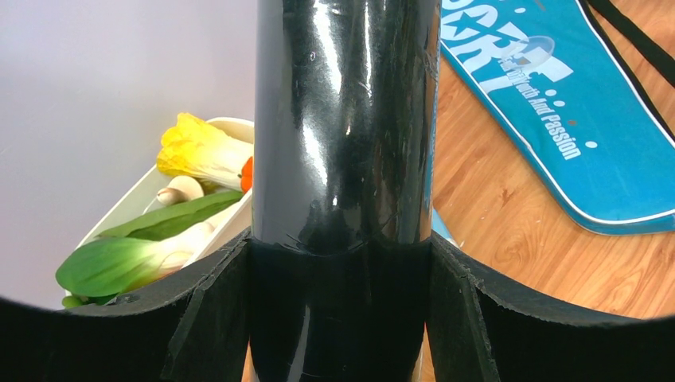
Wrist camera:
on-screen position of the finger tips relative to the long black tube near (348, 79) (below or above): Below.
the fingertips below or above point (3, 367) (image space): Above.
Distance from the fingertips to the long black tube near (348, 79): 7 centimetres.
